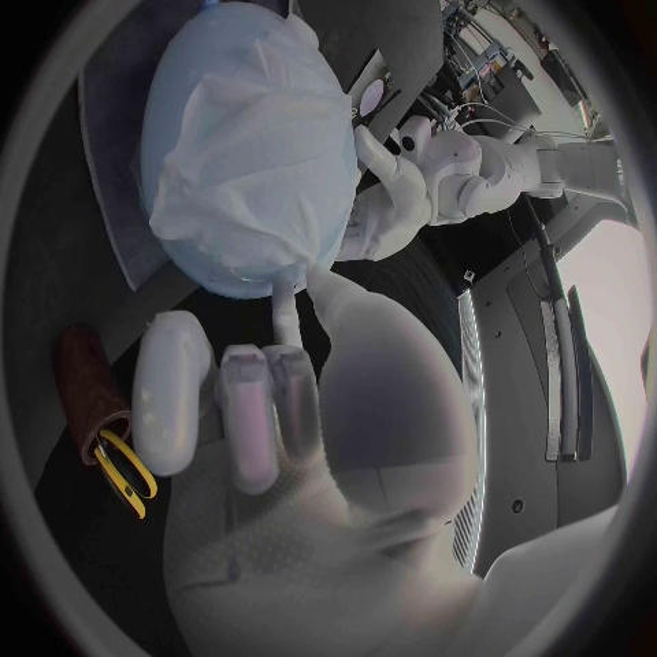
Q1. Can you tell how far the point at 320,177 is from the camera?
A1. Depth: 100 mm.

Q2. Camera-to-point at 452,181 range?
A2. Depth: 179 mm.

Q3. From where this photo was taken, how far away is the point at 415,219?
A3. Roughly 208 mm.

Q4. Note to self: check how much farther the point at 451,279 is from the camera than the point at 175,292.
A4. Looks like 2107 mm.

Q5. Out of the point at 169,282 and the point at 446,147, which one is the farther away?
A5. The point at 169,282 is more distant.

